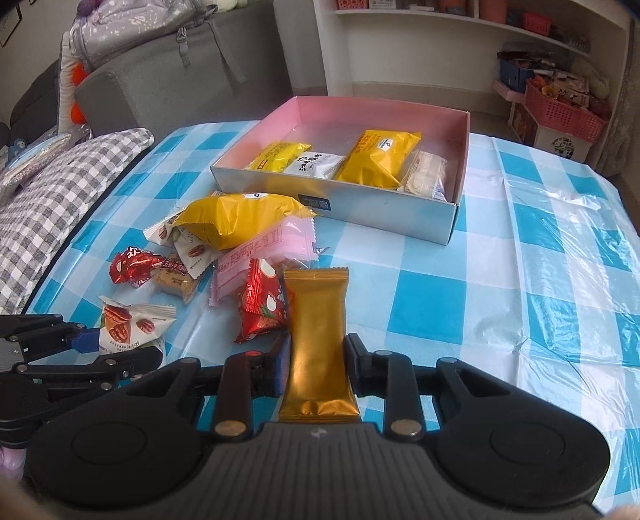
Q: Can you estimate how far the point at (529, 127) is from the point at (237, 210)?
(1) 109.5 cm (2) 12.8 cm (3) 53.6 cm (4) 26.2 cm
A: 1
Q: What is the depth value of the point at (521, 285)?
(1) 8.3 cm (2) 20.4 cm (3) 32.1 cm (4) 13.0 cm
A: 2
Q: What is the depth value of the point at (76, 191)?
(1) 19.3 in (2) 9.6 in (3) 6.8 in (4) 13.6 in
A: 4
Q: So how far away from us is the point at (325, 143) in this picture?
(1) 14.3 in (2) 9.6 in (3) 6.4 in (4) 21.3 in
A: 1
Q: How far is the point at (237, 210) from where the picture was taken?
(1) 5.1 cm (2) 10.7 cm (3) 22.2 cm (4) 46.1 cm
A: 3
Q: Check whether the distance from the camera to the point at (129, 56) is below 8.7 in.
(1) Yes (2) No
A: 2
